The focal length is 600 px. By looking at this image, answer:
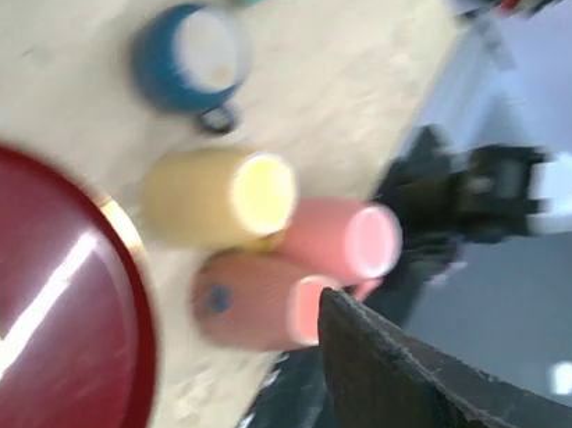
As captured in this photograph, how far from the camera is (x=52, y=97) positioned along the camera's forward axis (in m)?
0.411

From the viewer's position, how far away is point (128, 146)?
45.4 cm

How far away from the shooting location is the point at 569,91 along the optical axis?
0.856 metres

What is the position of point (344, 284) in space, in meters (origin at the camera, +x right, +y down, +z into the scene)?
(0.045, 0.057, 0.499)

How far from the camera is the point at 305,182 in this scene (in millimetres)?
590

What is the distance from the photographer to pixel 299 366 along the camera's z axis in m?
0.571

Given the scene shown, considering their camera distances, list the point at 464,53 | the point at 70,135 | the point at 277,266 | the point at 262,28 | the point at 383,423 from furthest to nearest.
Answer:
the point at 464,53 → the point at 262,28 → the point at 277,266 → the point at 70,135 → the point at 383,423

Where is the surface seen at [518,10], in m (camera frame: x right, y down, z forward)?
(0.098, -0.087, 0.272)

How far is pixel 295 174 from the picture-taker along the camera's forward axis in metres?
0.581

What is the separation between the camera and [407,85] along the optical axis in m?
0.712

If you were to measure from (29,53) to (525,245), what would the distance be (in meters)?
0.703

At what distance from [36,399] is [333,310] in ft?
1.092

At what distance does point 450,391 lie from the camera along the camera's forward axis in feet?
0.290

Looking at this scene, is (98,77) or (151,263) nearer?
(98,77)

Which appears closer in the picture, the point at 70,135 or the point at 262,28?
the point at 70,135

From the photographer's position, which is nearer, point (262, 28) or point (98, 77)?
point (98, 77)

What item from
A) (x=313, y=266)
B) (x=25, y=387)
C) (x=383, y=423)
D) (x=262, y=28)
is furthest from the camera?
(x=262, y=28)

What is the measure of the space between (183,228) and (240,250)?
0.242ft

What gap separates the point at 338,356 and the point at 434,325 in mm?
612

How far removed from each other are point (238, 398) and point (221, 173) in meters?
0.220

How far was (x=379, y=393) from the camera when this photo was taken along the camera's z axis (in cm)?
10.6

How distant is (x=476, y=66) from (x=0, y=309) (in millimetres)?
666

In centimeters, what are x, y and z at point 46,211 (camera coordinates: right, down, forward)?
(-16.9, -0.1, 40.2)
